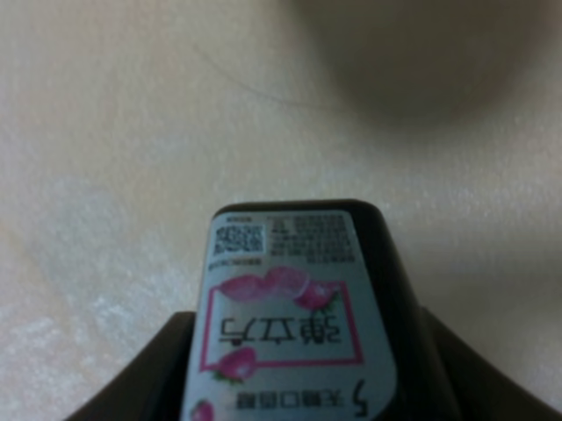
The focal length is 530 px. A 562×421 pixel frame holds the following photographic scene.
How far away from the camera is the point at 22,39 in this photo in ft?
0.47

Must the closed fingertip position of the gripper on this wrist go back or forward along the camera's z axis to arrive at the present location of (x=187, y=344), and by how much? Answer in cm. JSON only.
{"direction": "back", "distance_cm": 2.2}

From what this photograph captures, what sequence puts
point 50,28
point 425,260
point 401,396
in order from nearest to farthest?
point 401,396 → point 50,28 → point 425,260

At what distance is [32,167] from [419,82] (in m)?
0.11

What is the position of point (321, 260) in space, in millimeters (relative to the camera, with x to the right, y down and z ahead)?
(8, 8, 96)

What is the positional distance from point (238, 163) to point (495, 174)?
0.244ft

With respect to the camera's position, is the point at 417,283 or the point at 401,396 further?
the point at 417,283

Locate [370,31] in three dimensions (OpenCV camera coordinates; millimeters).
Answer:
(24, -49, 142)

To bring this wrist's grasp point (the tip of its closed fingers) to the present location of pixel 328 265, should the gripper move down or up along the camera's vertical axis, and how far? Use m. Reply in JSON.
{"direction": "up", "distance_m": 0.021}

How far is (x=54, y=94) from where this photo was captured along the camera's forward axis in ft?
0.49

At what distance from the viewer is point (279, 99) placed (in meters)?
0.15

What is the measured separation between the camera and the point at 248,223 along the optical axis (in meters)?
0.10

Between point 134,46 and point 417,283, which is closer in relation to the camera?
point 134,46

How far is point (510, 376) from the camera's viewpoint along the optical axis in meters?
0.18

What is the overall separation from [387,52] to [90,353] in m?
0.13

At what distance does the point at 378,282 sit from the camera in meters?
0.09

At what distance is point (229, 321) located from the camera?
0.277 feet

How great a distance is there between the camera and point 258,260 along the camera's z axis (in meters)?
0.10

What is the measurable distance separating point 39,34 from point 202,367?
0.11 m

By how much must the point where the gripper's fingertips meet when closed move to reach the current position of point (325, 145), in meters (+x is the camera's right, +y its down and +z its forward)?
(0.009, -0.050, 0.032)

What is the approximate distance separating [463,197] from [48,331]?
136 mm

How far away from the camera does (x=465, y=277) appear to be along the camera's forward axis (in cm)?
16.4

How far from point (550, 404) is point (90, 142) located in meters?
0.17

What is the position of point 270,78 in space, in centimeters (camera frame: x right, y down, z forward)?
(-0.2, -3.7, 14.6)

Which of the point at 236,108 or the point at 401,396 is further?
the point at 236,108

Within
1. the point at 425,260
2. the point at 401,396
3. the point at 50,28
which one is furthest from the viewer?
the point at 425,260

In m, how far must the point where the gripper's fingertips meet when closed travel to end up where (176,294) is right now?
0.06
